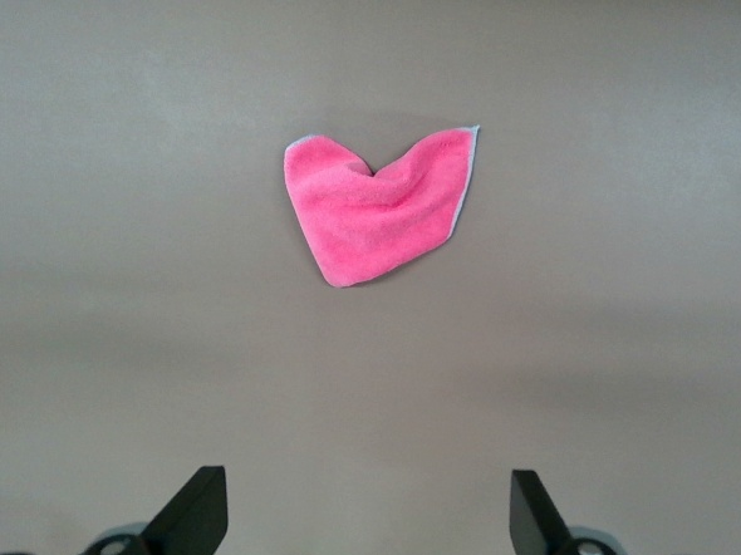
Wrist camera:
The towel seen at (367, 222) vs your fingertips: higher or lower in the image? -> Higher
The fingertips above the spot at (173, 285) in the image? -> No
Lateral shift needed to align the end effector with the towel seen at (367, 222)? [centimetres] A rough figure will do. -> Left 3 cm
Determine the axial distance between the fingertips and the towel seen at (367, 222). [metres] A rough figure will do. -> About 0.39 m
